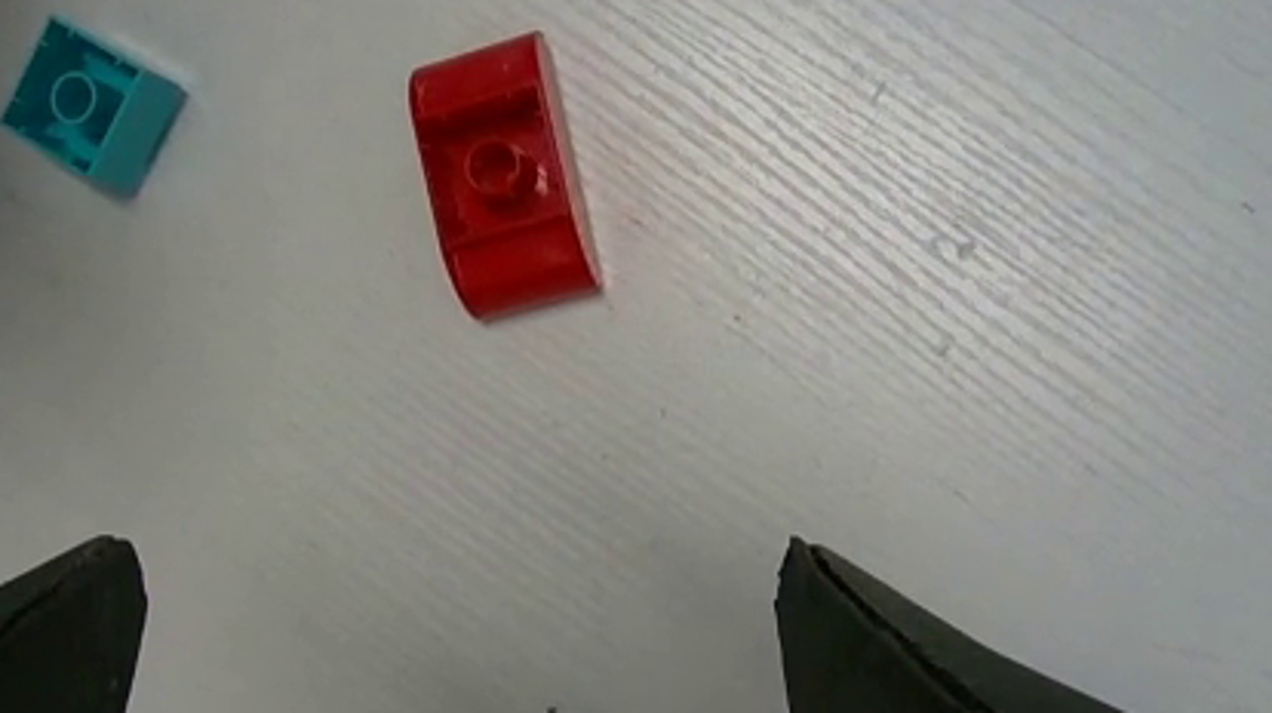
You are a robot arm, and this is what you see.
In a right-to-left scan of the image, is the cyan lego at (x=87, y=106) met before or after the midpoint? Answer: after
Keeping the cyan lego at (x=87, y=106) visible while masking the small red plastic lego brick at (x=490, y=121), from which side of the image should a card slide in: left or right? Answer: right
